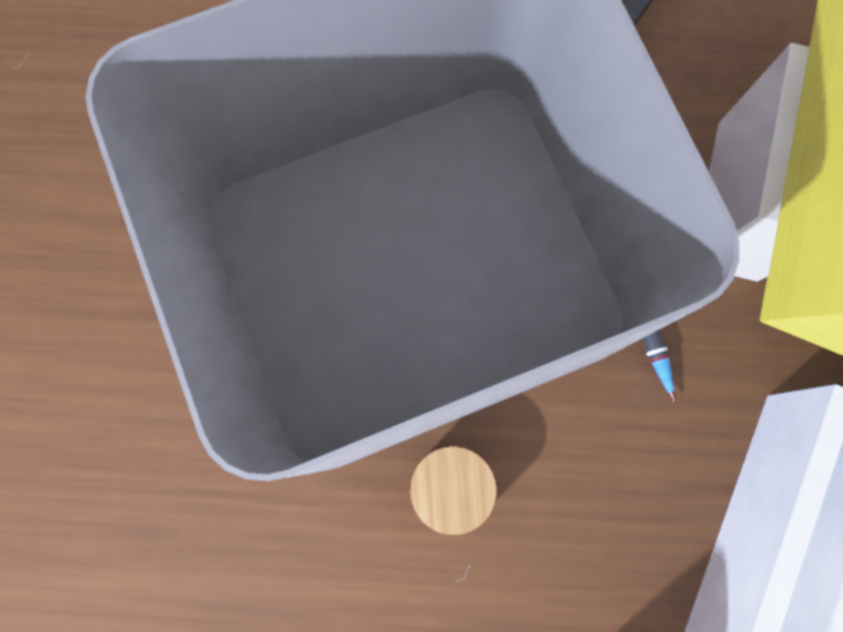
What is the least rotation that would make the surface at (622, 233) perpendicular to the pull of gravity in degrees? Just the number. 90
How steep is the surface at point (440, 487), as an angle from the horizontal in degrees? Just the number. 0
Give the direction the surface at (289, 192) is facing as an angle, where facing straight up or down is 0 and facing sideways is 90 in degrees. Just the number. 0
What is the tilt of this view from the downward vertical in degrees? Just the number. 11
